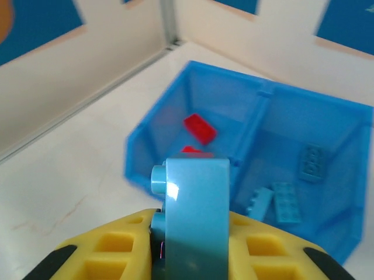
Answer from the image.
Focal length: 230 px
### Estimate the distance from the camera to pixel (31, 236). (in m)
Approx. 0.373 metres.

### If you measured straight from pixel (31, 236) to the blue bin @ (146, 152) with a ruler, what would you get? (in m)
Approx. 0.234 metres.

### Next, the distance between the light blue brick @ (195, 210) and pixel (184, 238). (in m)
Approx. 0.010 metres.

### Estimate how far from the lens the blue bin @ (146, 152) is. (in m)
Approx. 0.373 metres.

### I'm trying to figure out if pixel (331, 225) or pixel (270, 252) is closer to the camera. Which?
Pixel (270, 252).

### Which is nearer to us in this shot, the light blue brick @ (195, 210) or pixel (223, 26)?
The light blue brick @ (195, 210).

